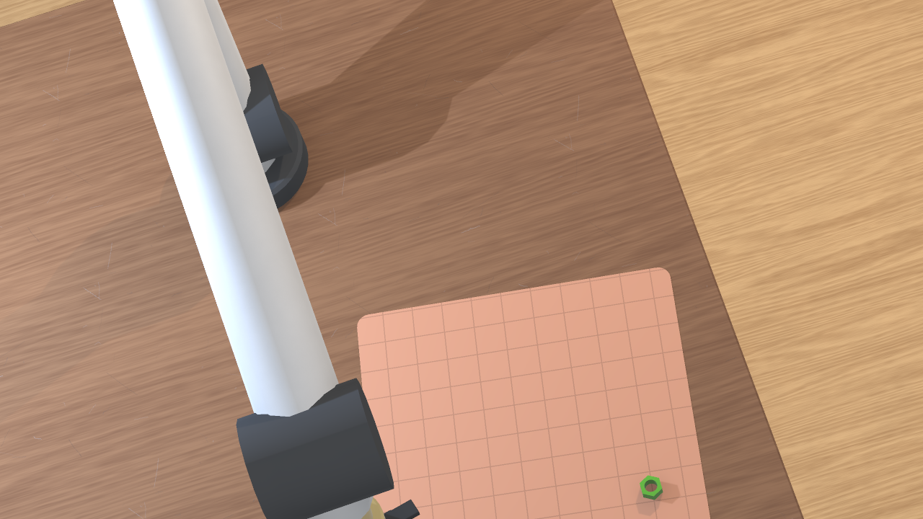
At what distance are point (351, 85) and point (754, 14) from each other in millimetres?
1073

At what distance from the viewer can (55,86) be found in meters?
2.407

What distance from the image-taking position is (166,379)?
2.220 metres

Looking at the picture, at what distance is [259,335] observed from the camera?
5.870ft

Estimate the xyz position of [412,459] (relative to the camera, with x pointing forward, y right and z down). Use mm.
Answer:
(2136, -48, 196)

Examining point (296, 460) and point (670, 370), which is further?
point (670, 370)

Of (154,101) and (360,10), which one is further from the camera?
(360,10)

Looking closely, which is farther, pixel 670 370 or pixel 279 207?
pixel 279 207

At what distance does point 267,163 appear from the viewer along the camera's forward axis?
7.437ft

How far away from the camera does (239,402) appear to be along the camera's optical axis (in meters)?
2.195

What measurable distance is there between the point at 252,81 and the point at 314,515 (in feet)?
1.879

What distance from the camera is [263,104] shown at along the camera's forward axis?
2.193m

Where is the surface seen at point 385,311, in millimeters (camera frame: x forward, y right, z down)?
(2216, -77, 52)

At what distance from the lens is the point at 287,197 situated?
7.492ft

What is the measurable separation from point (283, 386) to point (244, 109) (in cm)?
49.1

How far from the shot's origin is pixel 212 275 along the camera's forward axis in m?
1.819
